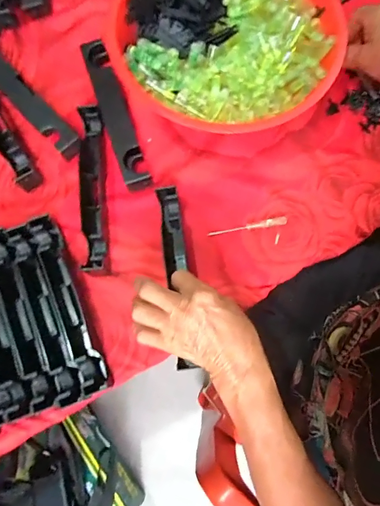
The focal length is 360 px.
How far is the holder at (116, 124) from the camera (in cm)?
42.8
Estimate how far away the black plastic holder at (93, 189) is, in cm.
40.1
